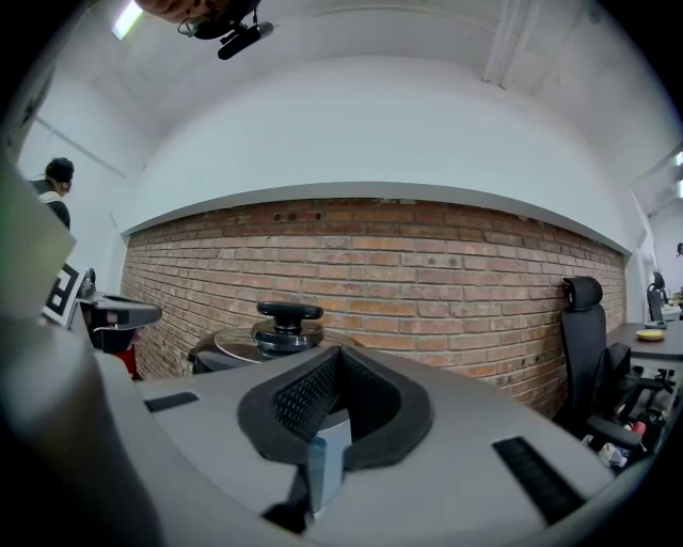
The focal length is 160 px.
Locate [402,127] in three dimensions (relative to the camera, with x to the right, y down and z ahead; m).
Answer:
(0.248, -0.585, 0.521)

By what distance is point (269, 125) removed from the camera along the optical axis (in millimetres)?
639

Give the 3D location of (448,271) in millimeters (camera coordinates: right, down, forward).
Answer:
(385, 10, 529)

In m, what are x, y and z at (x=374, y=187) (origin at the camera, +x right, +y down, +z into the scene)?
(0.108, -0.282, 0.520)

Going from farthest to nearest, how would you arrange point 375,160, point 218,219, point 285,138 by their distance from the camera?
point 218,219, point 285,138, point 375,160

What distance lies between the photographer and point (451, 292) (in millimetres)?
515

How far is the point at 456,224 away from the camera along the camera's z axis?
0.555 meters

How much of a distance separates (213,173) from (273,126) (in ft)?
1.277

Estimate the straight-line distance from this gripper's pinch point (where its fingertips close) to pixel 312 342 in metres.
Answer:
0.108

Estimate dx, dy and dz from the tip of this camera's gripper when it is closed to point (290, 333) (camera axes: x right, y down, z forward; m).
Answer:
(-0.060, 0.031, 0.090)

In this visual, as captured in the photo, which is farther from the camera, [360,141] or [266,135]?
[266,135]

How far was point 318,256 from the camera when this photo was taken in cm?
60.6

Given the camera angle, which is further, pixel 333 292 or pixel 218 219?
pixel 218 219

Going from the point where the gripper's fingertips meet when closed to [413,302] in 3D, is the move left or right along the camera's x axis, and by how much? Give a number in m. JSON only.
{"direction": "right", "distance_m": 0.251}

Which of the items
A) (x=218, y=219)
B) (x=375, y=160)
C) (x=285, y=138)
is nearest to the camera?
(x=375, y=160)

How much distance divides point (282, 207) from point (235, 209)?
0.294 m

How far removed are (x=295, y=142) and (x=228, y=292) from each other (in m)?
0.714

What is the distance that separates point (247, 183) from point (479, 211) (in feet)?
3.236

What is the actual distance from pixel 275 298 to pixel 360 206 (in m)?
0.491

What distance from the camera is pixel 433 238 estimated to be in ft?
1.835

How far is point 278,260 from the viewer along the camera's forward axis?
62.8cm

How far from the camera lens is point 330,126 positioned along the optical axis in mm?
569

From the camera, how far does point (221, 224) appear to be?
2.374ft

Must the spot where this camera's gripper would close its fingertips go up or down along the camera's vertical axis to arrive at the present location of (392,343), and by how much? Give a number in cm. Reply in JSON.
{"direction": "down", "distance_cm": 19.9}

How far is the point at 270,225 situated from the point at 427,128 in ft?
2.628

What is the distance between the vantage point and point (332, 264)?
59.3 cm
